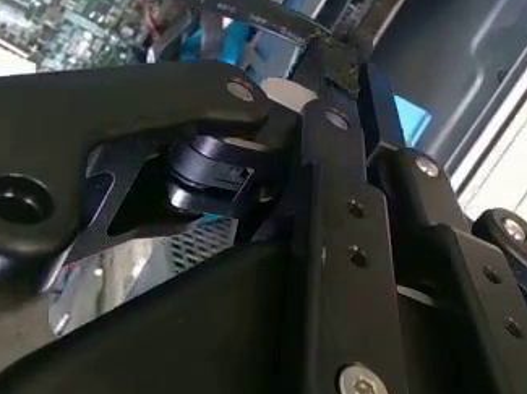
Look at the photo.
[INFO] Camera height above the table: 33.6 centimeters
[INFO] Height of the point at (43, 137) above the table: 25.8 centimeters
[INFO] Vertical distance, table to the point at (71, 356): 28.4 centimeters
